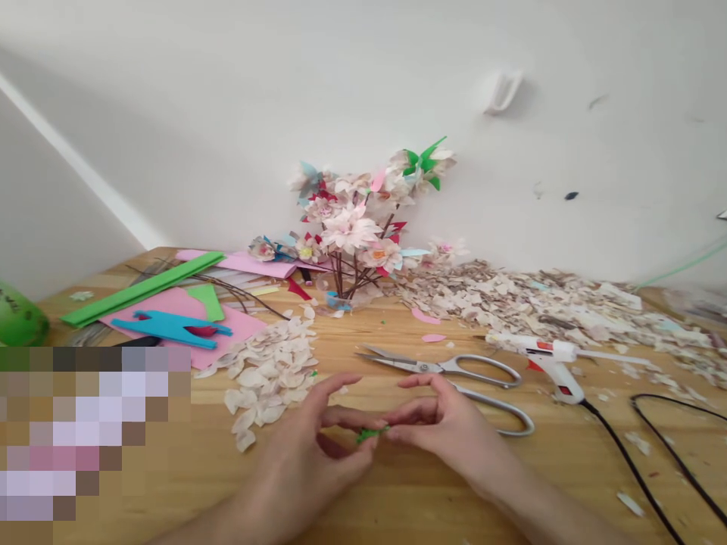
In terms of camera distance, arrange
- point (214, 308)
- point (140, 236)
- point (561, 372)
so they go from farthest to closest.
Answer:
1. point (140, 236)
2. point (214, 308)
3. point (561, 372)

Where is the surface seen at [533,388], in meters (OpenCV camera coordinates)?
(0.227, 0.206, 0.320)

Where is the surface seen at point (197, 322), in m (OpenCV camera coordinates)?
(-0.230, 0.093, 0.334)

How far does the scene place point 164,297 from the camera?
1.303ft

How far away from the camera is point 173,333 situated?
32.2 centimetres

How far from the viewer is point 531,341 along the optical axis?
31.4cm

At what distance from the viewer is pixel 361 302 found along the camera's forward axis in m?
0.449

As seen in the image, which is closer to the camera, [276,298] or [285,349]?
[285,349]

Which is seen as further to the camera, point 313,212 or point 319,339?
point 313,212

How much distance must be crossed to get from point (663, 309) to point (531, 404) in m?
0.553

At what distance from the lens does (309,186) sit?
43.8 cm

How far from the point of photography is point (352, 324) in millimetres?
394

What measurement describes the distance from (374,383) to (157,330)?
302 mm

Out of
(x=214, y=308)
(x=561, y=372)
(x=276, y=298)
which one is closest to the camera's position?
(x=561, y=372)

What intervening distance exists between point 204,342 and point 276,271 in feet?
0.694

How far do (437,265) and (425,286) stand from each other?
0.314 feet

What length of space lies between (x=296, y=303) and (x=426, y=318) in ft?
0.772

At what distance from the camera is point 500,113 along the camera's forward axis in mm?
388

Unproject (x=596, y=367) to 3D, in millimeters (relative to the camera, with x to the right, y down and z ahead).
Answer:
(357, 193, 367)

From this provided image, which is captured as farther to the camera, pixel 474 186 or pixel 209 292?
pixel 474 186

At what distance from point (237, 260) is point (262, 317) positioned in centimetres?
21.6

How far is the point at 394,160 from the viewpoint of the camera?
414 mm

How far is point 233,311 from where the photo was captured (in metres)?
0.385
